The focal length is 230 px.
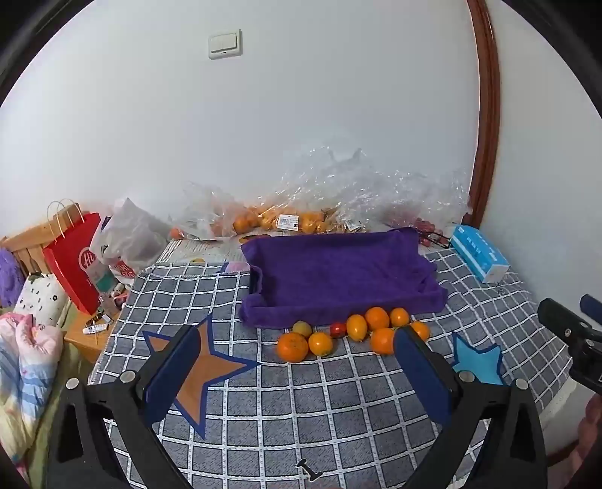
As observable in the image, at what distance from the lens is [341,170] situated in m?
0.56

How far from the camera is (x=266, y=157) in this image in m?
0.57

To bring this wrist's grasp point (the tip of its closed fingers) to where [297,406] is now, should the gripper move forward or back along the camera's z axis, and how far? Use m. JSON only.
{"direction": "forward", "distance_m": 0.105}

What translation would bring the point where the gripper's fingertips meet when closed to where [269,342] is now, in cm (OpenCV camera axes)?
(-4.0, 8.2, 19.1)

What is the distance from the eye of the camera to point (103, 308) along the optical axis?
1.743 ft

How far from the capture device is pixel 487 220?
0.59m

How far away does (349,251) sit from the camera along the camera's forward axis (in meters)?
0.50

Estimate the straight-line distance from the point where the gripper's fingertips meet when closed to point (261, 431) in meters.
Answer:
0.18

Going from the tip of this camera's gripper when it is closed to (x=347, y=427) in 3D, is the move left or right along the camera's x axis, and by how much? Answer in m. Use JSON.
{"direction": "right", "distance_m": 0.058}

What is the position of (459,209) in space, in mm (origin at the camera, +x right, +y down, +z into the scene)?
(474, -155, 545)

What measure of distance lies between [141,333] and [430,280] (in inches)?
20.40

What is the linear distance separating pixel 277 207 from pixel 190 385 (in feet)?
1.50

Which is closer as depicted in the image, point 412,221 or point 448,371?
point 448,371

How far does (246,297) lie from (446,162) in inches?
27.67

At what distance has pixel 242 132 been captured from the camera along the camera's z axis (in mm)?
520

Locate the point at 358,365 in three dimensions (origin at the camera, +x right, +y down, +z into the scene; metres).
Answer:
(0.082, 0.139, 0.281)

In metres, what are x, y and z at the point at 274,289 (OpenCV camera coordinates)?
(-0.041, 0.049, 0.404)

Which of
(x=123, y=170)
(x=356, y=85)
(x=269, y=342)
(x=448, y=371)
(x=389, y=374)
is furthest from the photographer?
(x=123, y=170)

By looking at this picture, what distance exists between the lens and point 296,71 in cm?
43.1

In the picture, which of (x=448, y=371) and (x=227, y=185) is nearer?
(x=448, y=371)

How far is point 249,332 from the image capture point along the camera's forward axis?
0.33 m

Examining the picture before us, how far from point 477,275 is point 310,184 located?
1.518 feet

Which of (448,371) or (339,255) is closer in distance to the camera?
(448,371)

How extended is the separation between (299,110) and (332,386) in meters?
0.59

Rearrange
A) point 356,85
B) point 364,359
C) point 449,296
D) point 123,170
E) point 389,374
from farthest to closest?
point 123,170
point 356,85
point 449,296
point 364,359
point 389,374

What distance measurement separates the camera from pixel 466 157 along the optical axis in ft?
1.82

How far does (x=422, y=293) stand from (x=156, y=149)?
2.420 ft
